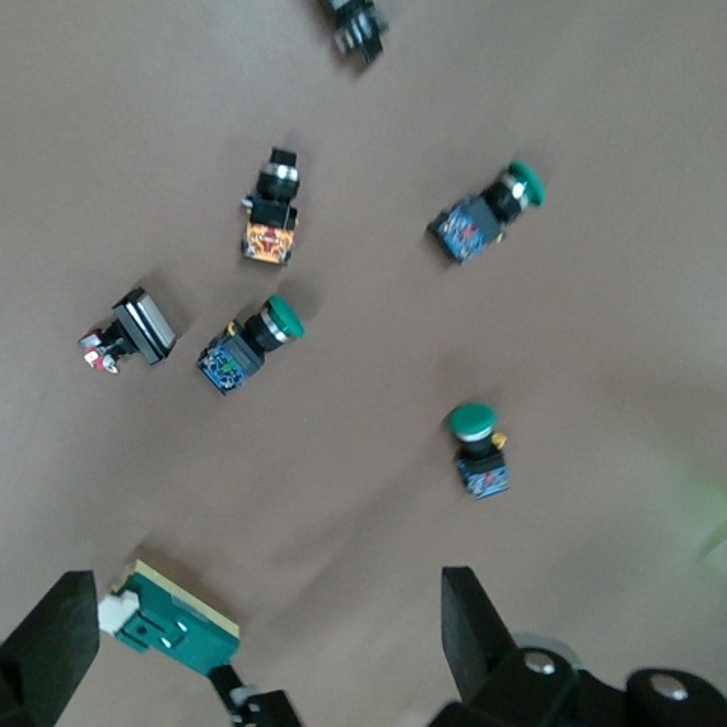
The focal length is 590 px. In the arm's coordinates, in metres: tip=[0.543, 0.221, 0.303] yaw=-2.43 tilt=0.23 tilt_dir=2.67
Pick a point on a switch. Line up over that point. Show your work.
Switch: pixel (176, 621)
Where the gripper would land: (254, 322)
Error right in the picture: about -0.076 m
Error up in the picture: about -0.255 m
Picture right, in the arm's axes = (cos(yaw), sin(yaw)) = (cos(-2.43), sin(-2.43)) = (-0.757, -0.653)
Picture up, in the arm's axes = (-sin(yaw), cos(yaw)) = (0.653, -0.757)
Move = error right * picture right + error up * picture up = -0.076 * (-0.757, -0.653) + (-0.255) * (0.653, -0.757) = (-0.109, 0.243) m
New position = tip + move = (0.543, 0.221) + (-0.109, 0.243) = (0.434, 0.464) m
Distance to move = sqrt((-0.109)^2 + 0.243^2) = 0.266 m
Lined up before moving (within 0.02 m)? 0.266 >= 0.02, so no
